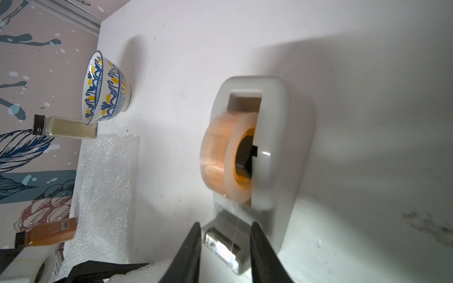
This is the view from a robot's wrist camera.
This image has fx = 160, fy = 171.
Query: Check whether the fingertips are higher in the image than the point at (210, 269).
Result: Yes.
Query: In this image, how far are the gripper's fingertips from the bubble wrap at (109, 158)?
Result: 33.9 centimeters.
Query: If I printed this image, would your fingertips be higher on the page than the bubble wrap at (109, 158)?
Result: No.
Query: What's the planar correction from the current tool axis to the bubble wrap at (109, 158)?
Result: Left: 24.4 centimeters / down: 9.3 centimeters.
